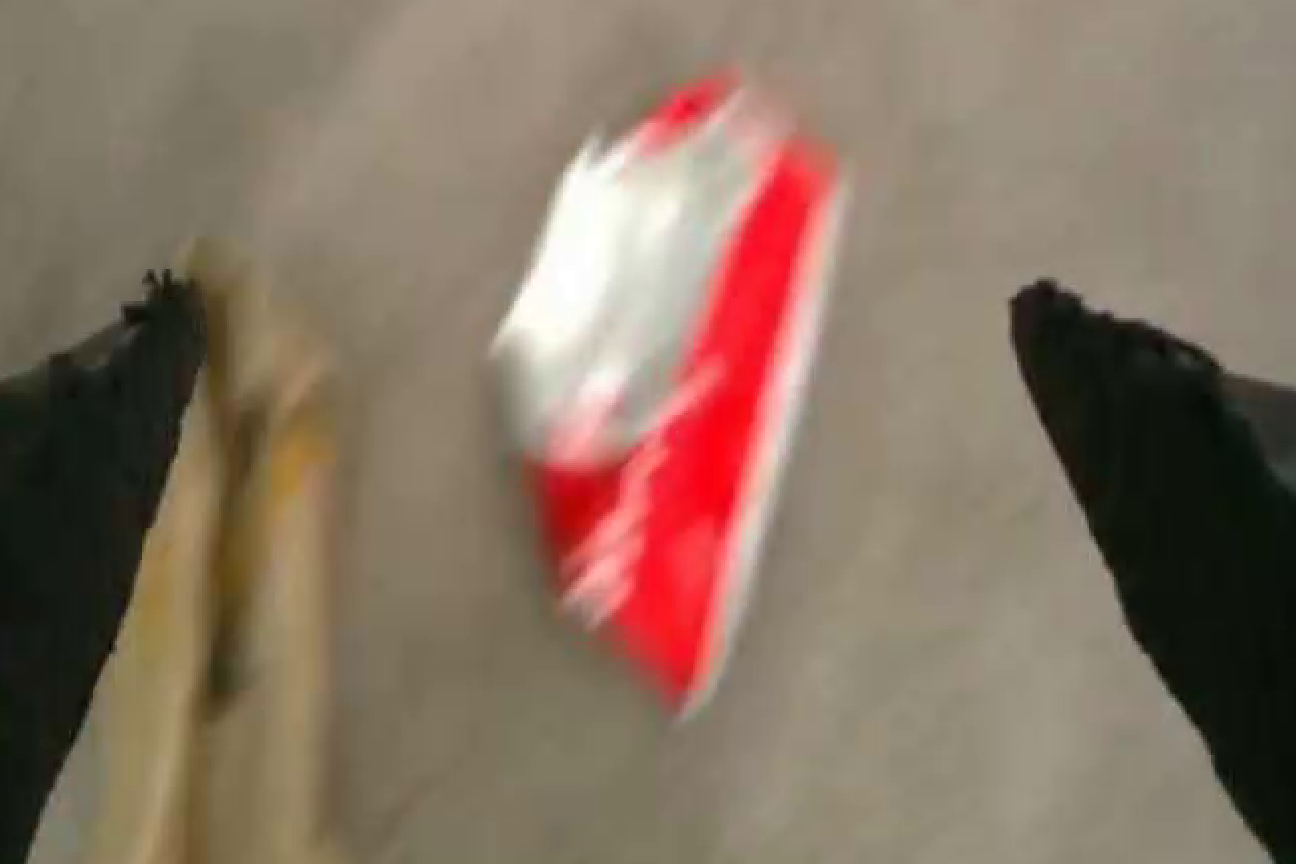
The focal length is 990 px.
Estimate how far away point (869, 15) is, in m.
0.401
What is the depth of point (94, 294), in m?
0.316
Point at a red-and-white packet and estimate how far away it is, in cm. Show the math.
Location: (655, 340)
Opposite edges: (497, 337), (795, 417)
Span in the image = sqrt((795 - 497)^2 + (417 - 337)^2) = 309 px
Actual span: about 10.4 cm
Distance = focal length * actual span / span in the image = 990 * 10.4 / 309 = 33.3 cm
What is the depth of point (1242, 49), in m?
0.438
